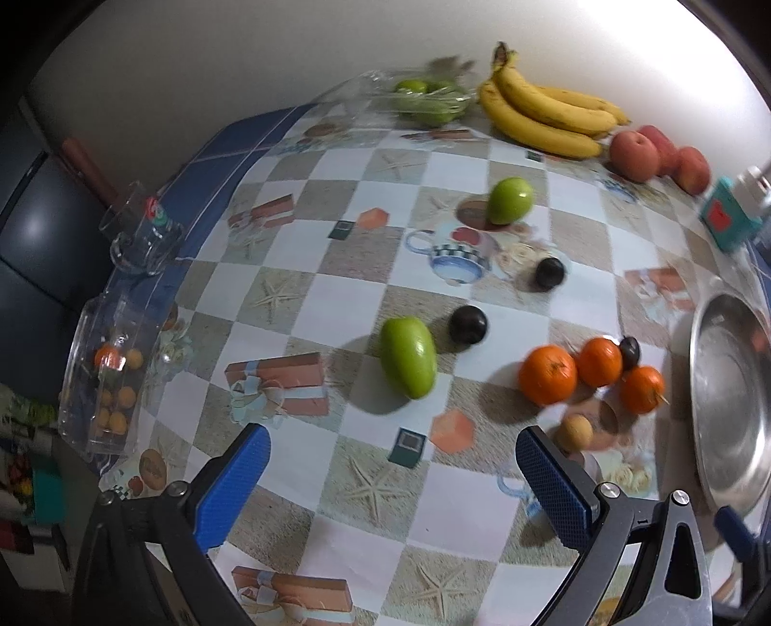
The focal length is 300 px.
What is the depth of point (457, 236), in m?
0.248
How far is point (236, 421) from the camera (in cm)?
21.6
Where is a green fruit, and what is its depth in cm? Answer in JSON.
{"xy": [408, 353], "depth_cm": 18.2}
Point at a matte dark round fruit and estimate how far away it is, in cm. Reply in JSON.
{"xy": [467, 322], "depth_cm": 19.6}
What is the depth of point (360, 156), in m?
0.309
